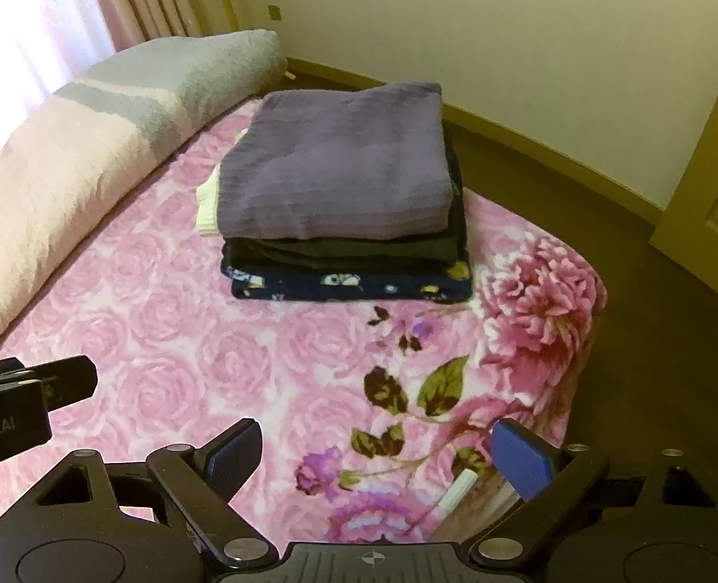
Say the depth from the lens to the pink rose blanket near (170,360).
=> about 0.545 m
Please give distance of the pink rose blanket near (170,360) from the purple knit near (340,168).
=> about 0.335 m
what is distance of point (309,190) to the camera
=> about 0.463 m
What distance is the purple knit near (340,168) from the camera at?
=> about 0.474 m
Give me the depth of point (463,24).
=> about 1.246 m
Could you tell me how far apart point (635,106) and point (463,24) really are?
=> about 0.627 m
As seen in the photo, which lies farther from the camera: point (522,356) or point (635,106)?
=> point (635,106)
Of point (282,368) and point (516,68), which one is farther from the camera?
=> point (516,68)
